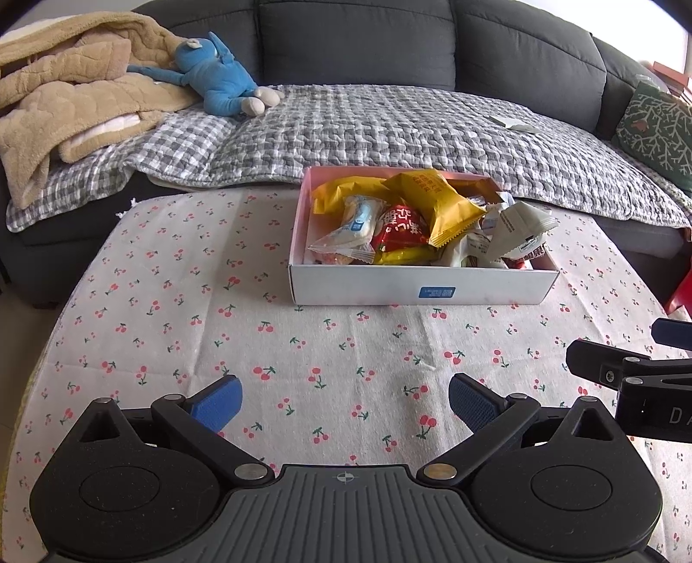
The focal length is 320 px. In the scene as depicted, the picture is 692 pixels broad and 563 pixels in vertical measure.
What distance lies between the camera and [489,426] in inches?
3.00

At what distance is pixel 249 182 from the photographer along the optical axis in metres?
0.438

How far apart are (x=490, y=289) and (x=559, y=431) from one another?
225 millimetres

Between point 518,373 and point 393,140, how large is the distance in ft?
1.204

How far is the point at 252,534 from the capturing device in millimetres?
43

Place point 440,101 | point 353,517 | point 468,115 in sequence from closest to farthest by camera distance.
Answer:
point 353,517, point 468,115, point 440,101

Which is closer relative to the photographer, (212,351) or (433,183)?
(212,351)

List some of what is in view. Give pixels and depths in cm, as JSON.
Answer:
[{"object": "sofa", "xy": [355, 39], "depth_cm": 66.4}]

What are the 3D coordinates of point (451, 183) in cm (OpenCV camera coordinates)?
(14.2, -15.6, 40.1)

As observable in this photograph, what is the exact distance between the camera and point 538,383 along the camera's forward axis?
23.2 centimetres

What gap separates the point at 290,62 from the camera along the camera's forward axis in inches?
27.28

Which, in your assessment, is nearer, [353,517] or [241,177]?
[353,517]

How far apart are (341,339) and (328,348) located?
0.56 inches

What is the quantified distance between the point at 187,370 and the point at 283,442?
102 mm

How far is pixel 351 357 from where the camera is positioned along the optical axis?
257 mm

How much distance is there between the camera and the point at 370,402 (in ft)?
0.752

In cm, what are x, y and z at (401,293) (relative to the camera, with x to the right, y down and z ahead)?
(4.7, -0.5, 27.6)

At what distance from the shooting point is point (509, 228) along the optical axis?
0.258 m
